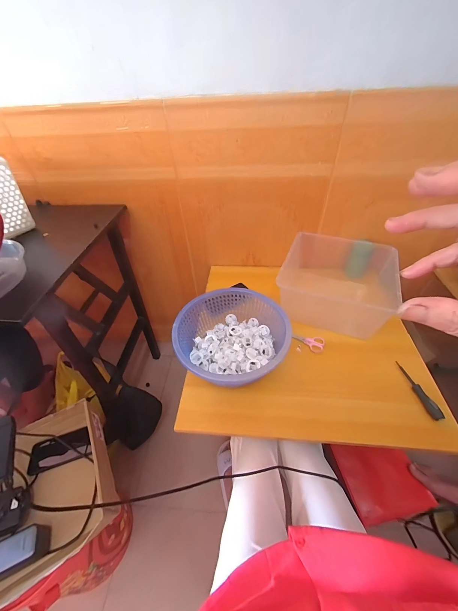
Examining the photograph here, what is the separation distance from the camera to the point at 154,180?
74.8 cm

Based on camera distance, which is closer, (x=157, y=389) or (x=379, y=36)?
(x=379, y=36)

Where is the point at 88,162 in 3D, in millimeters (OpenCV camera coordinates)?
(-417, -423, 733)

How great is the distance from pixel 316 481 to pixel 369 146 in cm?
78.7

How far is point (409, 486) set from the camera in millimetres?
763

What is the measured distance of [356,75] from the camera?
0.549 meters

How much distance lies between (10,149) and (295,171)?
820mm

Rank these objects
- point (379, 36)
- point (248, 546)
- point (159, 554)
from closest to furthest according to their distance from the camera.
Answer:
point (248, 546) < point (379, 36) < point (159, 554)

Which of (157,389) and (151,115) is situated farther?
(157,389)

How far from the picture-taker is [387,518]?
719mm

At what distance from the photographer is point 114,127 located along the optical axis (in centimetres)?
66.3

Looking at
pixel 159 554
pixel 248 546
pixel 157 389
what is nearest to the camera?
pixel 248 546

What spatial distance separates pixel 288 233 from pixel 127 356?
2.343ft

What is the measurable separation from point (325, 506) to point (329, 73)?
0.938m

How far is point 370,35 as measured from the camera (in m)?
0.508

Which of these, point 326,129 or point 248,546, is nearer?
point 248,546

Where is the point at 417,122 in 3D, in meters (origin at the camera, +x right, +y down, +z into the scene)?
(0.409, -0.397, 0.536)

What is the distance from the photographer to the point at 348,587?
305mm

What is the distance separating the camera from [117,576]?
0.723 meters

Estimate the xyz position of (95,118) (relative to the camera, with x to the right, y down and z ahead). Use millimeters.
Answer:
(-355, -495, 655)

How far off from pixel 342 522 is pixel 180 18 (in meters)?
1.153

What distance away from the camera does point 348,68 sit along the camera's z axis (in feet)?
1.809

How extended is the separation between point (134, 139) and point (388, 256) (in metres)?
0.790
